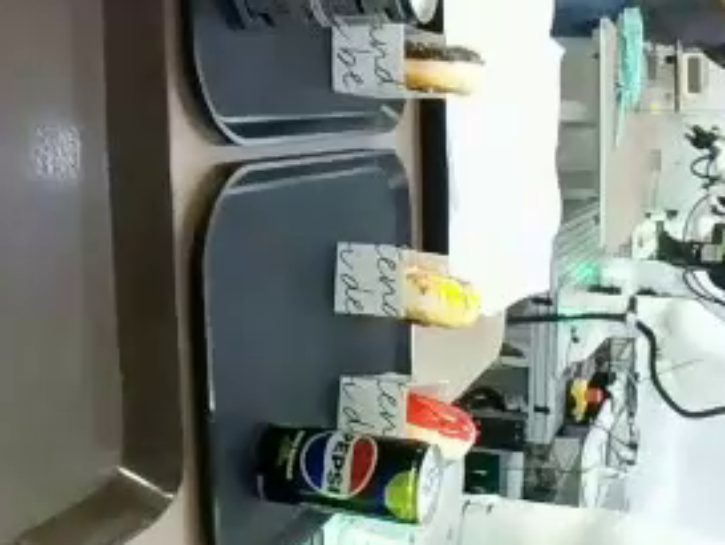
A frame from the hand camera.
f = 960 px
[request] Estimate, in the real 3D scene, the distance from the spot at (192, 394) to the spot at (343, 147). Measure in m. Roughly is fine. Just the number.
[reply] 0.25
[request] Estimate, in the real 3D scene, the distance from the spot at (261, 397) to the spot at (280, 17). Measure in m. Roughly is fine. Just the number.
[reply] 0.23
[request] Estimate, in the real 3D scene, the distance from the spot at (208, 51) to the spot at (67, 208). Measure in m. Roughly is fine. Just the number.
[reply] 0.15
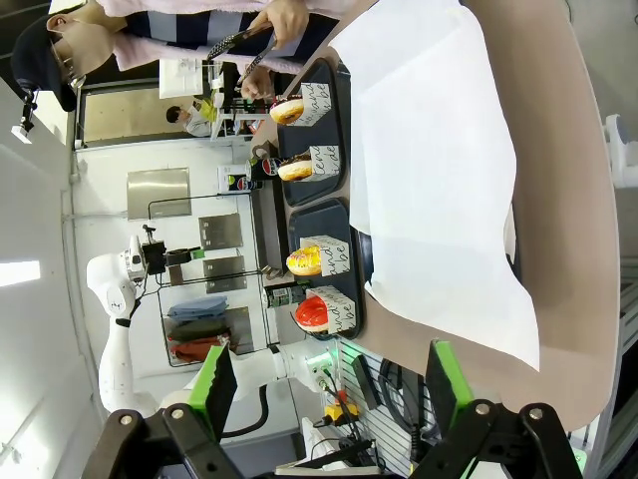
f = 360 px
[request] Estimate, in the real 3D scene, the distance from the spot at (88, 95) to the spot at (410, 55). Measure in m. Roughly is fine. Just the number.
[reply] 3.15
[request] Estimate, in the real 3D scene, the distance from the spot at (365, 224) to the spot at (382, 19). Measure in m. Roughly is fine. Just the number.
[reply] 0.30
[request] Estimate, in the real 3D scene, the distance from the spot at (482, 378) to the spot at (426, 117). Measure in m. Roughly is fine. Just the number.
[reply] 0.31
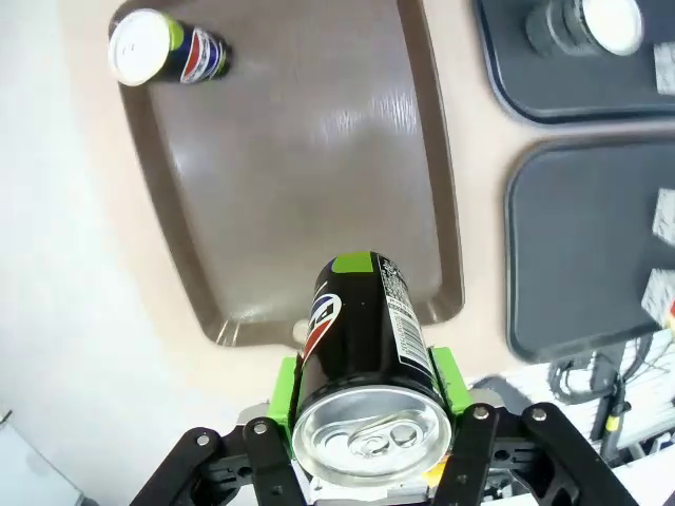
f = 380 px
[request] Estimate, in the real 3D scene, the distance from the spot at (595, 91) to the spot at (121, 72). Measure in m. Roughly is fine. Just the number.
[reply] 0.40
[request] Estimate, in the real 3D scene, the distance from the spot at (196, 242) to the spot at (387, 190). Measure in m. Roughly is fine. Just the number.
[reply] 0.21
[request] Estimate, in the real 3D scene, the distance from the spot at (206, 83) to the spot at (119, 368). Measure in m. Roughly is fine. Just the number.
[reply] 0.44
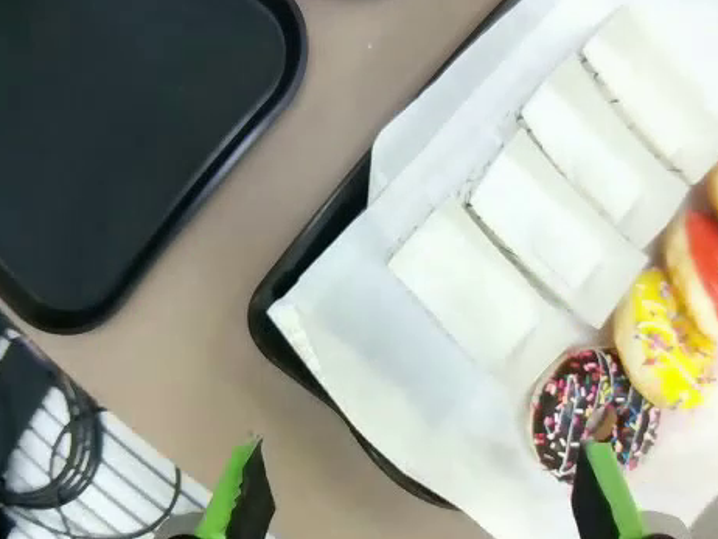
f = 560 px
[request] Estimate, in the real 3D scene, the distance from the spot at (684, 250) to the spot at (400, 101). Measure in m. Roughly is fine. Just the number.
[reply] 0.20
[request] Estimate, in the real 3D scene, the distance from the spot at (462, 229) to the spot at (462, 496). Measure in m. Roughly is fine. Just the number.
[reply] 0.18
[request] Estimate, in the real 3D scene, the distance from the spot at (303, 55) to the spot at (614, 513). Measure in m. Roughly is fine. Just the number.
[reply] 0.30
